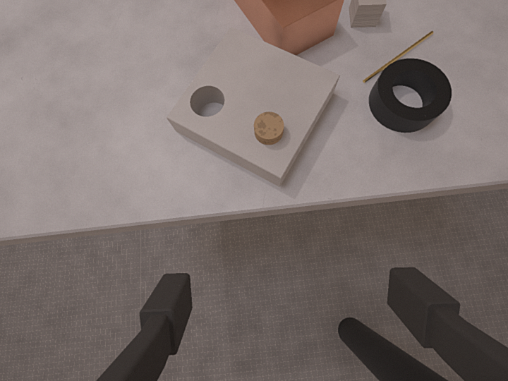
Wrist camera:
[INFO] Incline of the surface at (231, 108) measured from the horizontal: 0 deg
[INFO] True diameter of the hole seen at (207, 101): 0.026 m
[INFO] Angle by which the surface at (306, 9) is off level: 0 deg
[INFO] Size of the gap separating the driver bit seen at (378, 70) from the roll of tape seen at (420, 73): 0.005 m
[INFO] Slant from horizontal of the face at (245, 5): 90 deg
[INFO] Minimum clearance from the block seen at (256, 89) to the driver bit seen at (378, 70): 0.027 m
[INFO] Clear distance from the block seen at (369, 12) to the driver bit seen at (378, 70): 0.034 m
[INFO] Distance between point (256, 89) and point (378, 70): 0.108 m
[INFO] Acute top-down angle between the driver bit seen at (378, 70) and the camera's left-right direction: 37 deg
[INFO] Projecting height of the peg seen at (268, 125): 0.010 m
